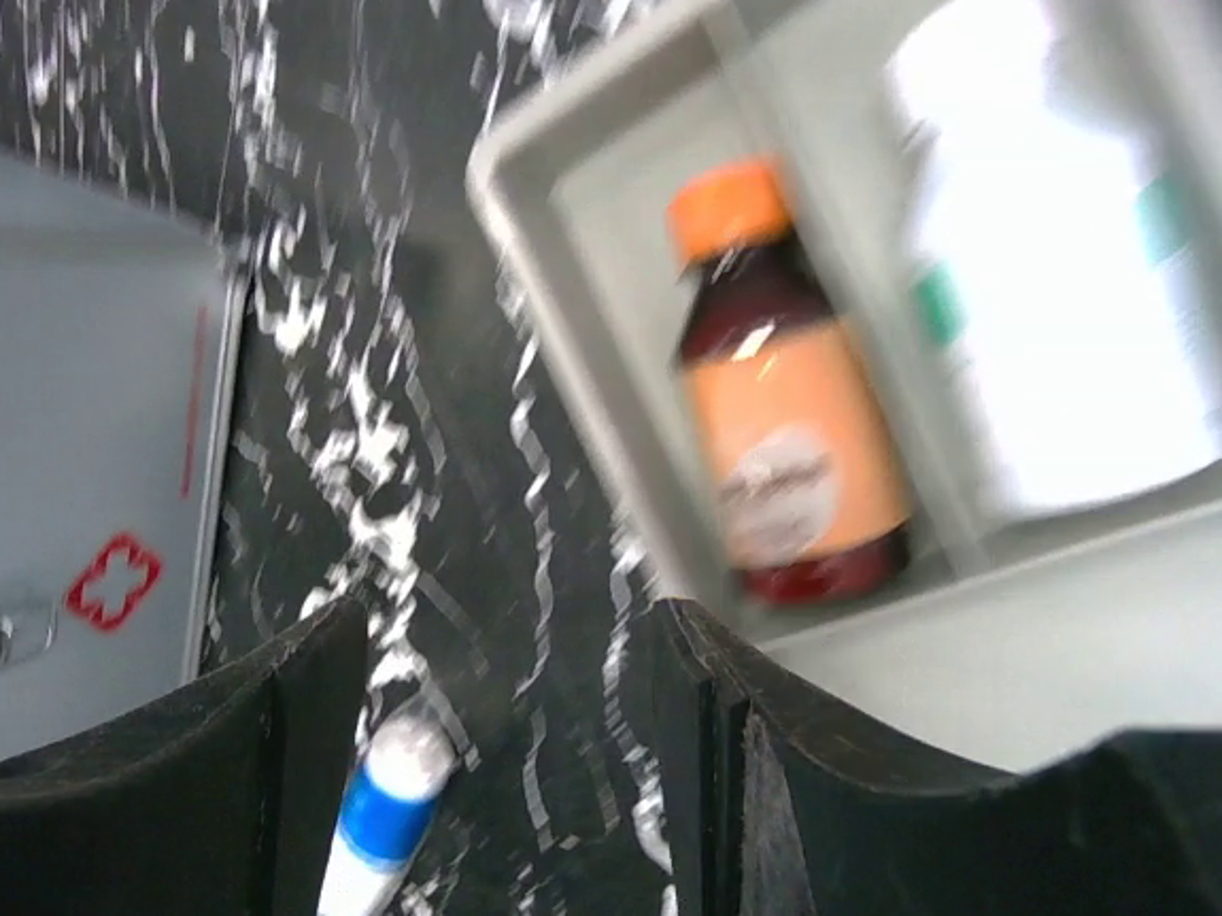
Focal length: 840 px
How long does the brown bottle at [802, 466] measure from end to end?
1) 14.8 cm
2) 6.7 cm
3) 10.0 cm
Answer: 3
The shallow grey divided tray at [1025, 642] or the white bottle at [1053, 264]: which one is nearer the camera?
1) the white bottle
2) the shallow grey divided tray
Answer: 1
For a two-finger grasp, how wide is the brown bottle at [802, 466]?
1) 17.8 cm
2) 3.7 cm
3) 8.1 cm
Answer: 2
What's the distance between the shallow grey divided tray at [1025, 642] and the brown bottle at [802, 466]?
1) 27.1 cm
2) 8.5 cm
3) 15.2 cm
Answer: 2
